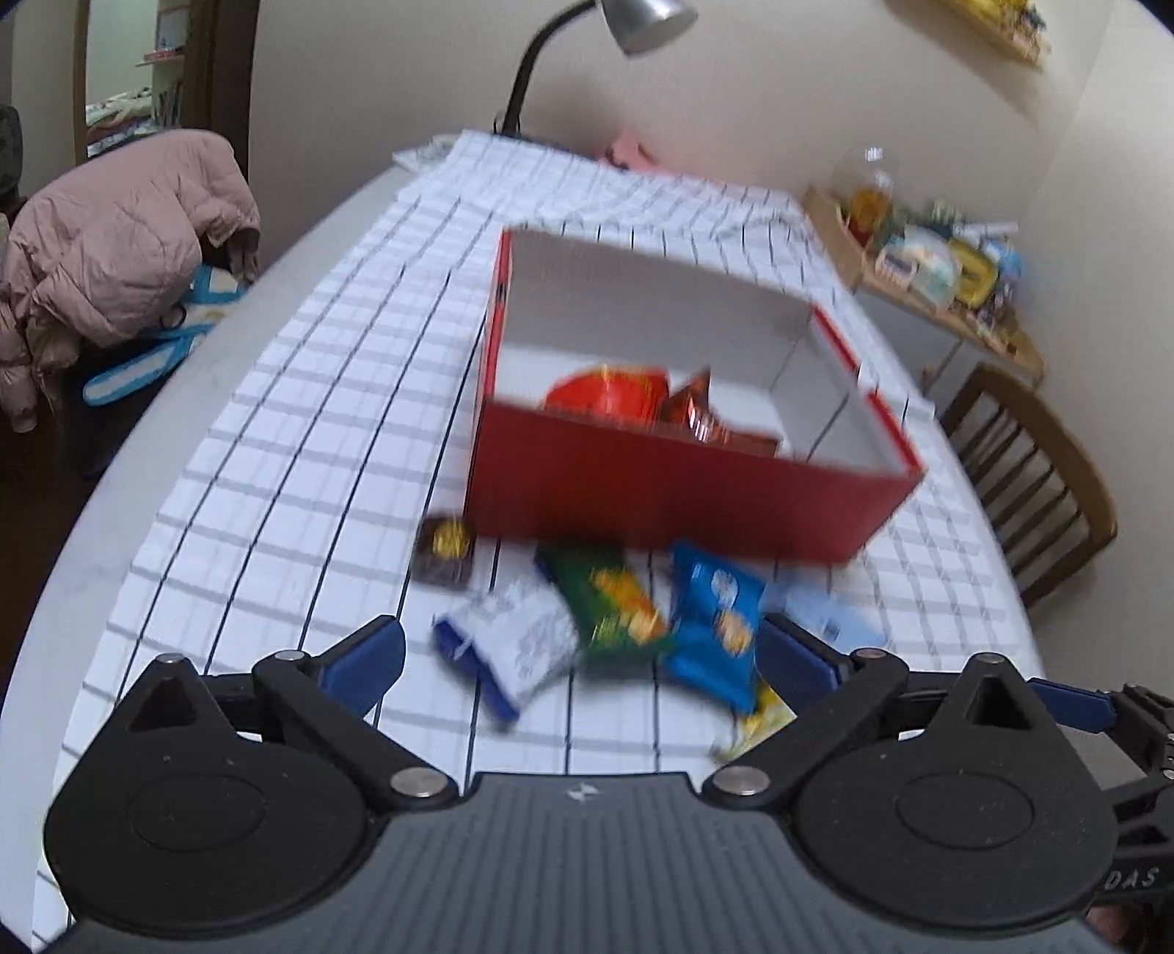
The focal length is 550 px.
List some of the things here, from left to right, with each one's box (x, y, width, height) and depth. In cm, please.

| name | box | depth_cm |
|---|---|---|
| white and blue packet | [434, 575, 144, 149] | 26.6 |
| red cardboard box | [467, 230, 456, 334] | 43.1 |
| green snack packet | [535, 545, 136, 118] | 26.8 |
| red snack packet | [544, 365, 125, 61] | 33.1 |
| red snack packet | [660, 368, 119, 88] | 36.1 |
| blue snack packet | [664, 543, 101, 172] | 28.3 |
| white and blue packet | [760, 572, 127, 83] | 31.9 |
| wooden chair | [941, 366, 177, 242] | 77.0 |

